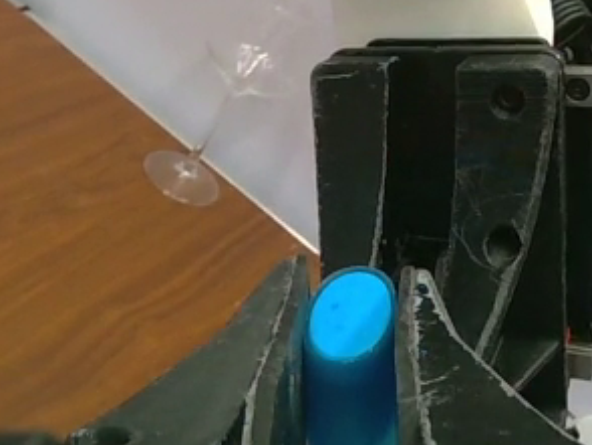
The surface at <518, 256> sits 0.166 m from the camera.
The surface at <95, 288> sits 0.618 m from the camera.
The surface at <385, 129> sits 0.184 m from the camera.
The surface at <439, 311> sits 0.120 m from the camera.
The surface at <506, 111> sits 0.171 m from the camera.
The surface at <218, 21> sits 0.872 m from the camera.
